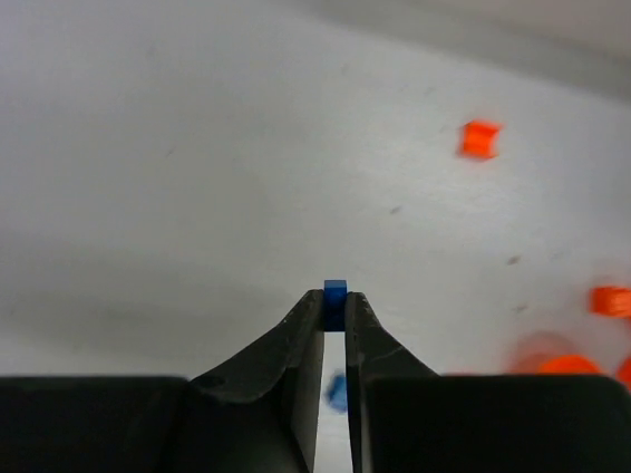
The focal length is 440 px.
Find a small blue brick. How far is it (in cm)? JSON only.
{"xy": [336, 287], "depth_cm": 14.8}
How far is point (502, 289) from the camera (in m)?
0.234
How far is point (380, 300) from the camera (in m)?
0.222
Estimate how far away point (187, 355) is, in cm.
20.7
